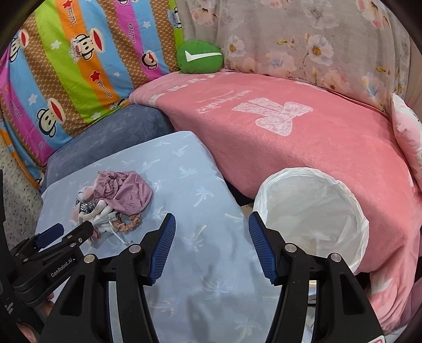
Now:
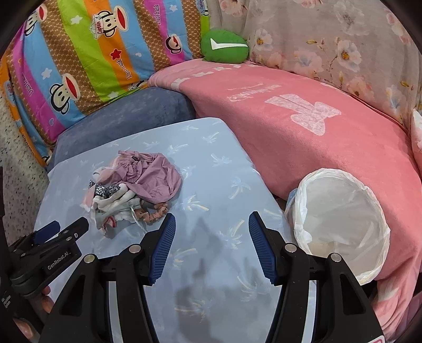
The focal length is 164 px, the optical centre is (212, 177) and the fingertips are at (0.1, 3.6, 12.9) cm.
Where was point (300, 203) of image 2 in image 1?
[259, 205]
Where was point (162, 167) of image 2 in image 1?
[134, 183]
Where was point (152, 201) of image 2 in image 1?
[127, 213]
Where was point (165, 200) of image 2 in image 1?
[137, 212]
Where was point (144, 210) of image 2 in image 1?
[121, 222]
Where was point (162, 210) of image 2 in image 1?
[135, 220]
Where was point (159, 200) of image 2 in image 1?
[132, 212]
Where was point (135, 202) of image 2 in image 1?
[112, 215]
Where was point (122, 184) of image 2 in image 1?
[101, 200]
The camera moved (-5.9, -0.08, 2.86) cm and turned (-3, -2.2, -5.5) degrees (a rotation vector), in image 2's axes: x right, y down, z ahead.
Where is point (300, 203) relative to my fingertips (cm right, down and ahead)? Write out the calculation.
Same point in image 1: (259, 205)
Lens distortion: too large to triangulate
Depth by eye ~ 24.5 cm
Right of the camera ~ 14.8 cm
Down from the camera ~ 4.3 cm
Offset = (right, down, depth) - fingertips = (14.8, 4.3, 24.5) - (0.1, 3.6, 12.9) = (14.7, 0.7, 11.6) cm
Would the fingertips close on that exact spot? no
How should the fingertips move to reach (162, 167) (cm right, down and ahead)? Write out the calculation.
Same point in image 1: (134, 183)
Lens distortion: too large to triangulate
Depth by eye ~ 31.5 cm
Right of the camera ~ -10.0 cm
Down from the camera ~ -2.0 cm
Offset = (right, down, depth) - fingertips = (-10.0, -2.0, 31.5) - (0.1, 3.6, 12.9) = (-10.1, -5.6, 18.6) cm
Would the fingertips close on that exact spot? no
